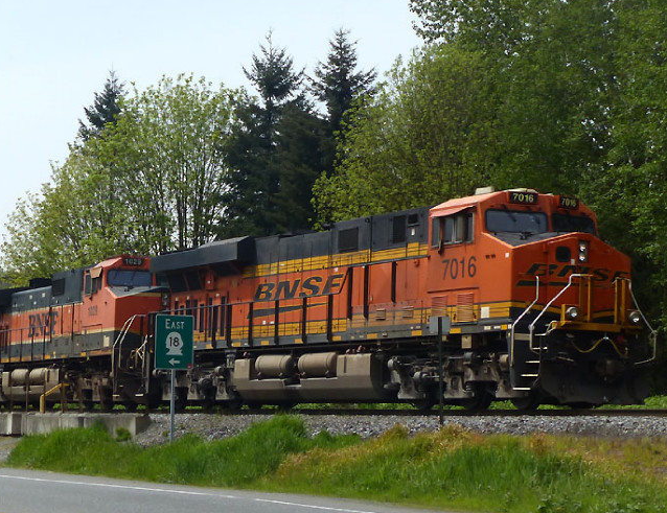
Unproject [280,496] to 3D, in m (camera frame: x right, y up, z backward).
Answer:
(-0.80, -3.63, -17.81)

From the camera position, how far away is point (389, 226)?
25.8 metres

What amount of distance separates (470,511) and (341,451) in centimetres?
429

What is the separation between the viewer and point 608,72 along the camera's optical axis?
4176 cm

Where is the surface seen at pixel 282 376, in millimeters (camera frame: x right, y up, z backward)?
(-1192, -2818, -27651)

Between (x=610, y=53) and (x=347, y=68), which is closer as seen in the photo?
(x=610, y=53)

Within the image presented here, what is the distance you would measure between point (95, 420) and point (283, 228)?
127ft

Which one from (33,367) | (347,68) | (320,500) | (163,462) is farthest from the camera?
(347,68)

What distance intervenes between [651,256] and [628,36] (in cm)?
769

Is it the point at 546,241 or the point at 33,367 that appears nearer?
the point at 546,241

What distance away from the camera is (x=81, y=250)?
190ft

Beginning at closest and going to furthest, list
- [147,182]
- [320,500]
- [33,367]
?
[320,500]
[33,367]
[147,182]

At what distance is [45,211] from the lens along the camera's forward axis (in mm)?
59694

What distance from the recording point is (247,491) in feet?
62.2

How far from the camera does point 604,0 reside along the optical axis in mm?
43072

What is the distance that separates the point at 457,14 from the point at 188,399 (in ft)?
84.8

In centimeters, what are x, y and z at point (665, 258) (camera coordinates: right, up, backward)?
(1018, -6, -3697)

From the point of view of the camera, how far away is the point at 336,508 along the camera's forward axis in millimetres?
15790

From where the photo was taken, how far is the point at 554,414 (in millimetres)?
21506

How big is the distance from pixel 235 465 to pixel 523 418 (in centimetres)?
506

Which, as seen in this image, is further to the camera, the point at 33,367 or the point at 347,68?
the point at 347,68

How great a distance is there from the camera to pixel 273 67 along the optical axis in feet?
252

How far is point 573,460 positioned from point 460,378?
21.6 feet
